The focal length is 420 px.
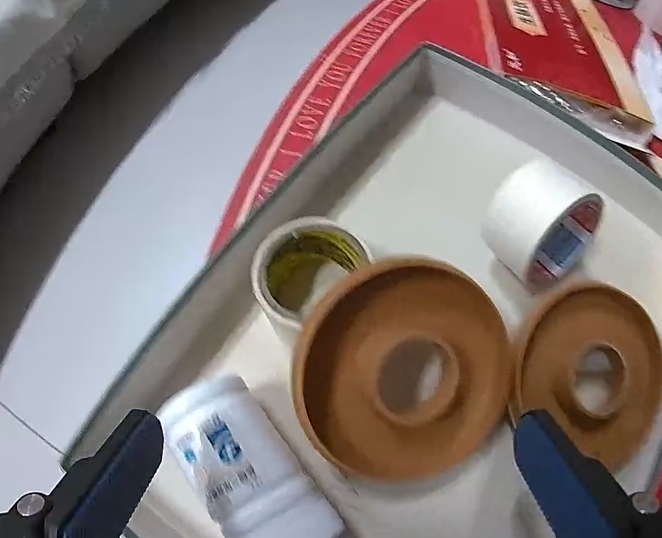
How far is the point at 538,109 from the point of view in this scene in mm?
207

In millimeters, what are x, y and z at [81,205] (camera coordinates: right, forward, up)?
(-498, 731, 134)

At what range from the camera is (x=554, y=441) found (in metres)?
0.084

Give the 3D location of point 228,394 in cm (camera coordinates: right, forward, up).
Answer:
(-3.4, 13.1, -4.1)

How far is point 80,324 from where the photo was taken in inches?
24.80

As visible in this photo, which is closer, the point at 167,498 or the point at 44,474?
the point at 167,498

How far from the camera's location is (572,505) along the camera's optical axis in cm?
6.8

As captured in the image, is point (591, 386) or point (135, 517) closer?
point (135, 517)

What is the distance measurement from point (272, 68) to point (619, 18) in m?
0.748

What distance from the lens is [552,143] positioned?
0.711 ft

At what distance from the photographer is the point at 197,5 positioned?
102.0cm

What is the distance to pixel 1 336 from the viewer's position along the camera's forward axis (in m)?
0.616

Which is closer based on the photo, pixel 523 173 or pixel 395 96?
pixel 523 173

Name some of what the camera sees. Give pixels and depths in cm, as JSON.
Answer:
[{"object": "small yellow-lined roll", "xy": [311, 266], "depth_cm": 19.0}, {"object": "white tape roll", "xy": [547, 221], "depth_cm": 14.6}, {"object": "shallow white tray", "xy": [608, 150], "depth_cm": 19.3}, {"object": "long red box", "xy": [550, 33], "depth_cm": 25.7}, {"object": "white bottle", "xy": [253, 485], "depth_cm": 11.8}]

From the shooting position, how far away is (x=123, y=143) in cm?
79.4

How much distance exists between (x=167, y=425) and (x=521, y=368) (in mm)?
135

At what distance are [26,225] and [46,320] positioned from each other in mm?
238

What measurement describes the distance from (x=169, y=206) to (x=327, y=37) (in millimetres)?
595
